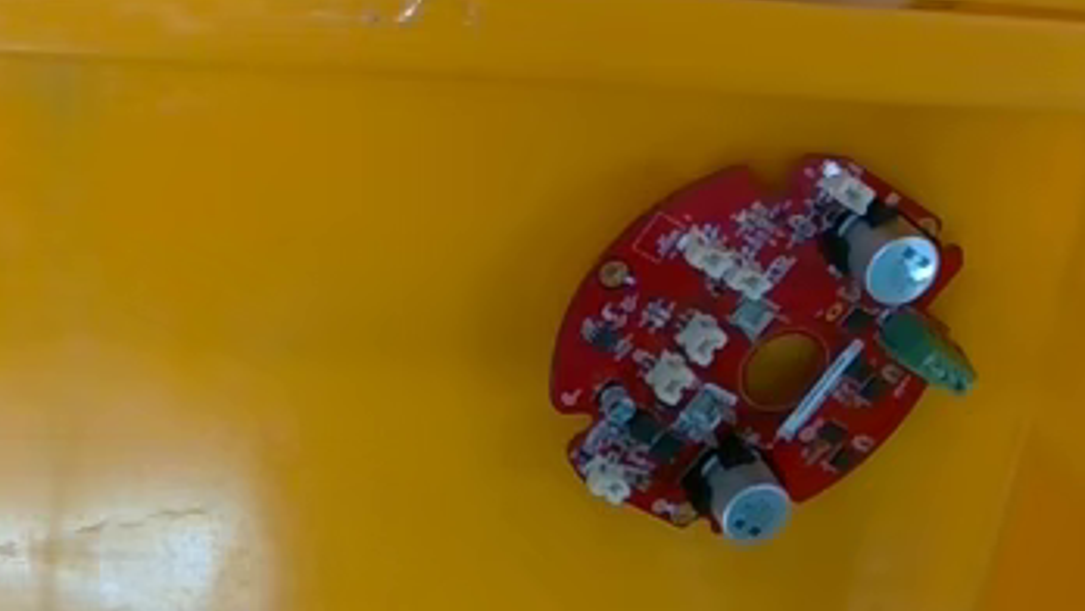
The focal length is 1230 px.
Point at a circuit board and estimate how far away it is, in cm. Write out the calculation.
Pixel: (681, 335)
Edge pixels: (597, 494), (899, 192)
Apparent size = √((899 − 597)² + (494 − 192)²) = 427 px
Actual size ≈ 9.1 cm
Distance = focal length × actual size ÷ apparent size = 1230 × 9.1 ÷ 427 = 26.2 cm
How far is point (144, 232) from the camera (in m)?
0.261
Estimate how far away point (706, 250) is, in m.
0.251
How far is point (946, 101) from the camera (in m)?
0.190
